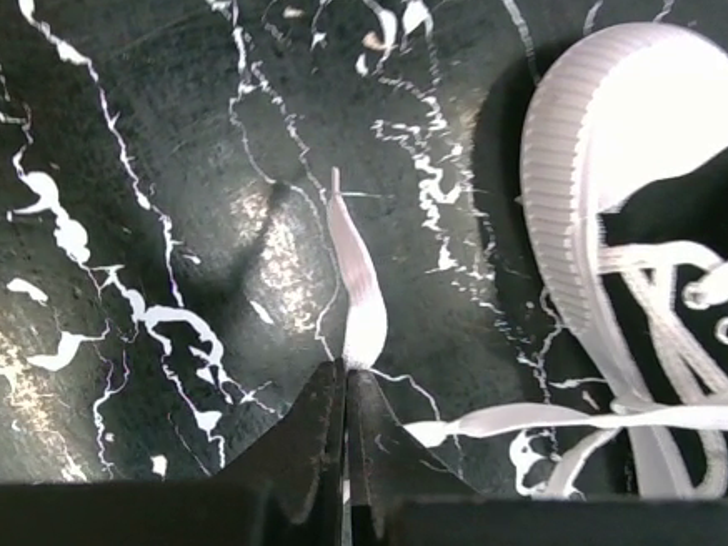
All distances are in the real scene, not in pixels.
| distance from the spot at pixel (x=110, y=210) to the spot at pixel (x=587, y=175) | 14.5 centimetres. |
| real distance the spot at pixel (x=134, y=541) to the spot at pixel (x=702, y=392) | 21.3 centimetres. |
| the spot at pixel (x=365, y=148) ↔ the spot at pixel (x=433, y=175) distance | 2.6 centimetres. |
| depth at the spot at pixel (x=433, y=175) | 22.5 centimetres. |
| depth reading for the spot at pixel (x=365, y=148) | 21.5 centimetres. |
